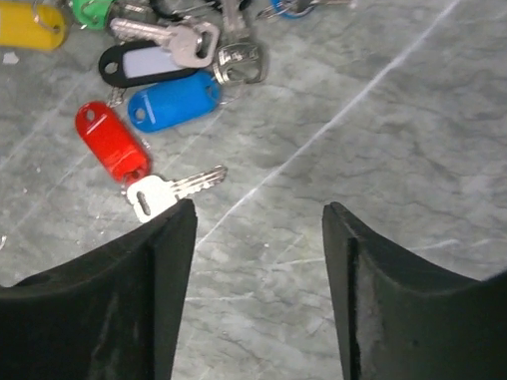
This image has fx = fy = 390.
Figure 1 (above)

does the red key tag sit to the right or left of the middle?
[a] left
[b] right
a
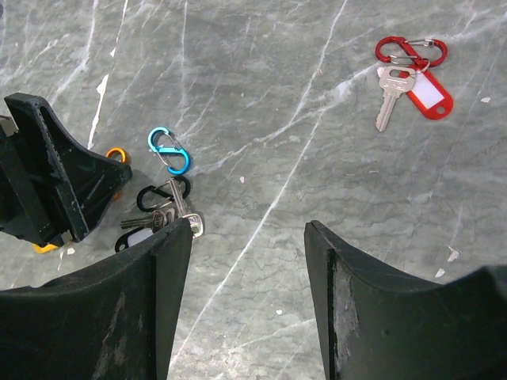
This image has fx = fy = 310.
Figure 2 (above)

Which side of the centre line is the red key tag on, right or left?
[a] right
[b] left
a
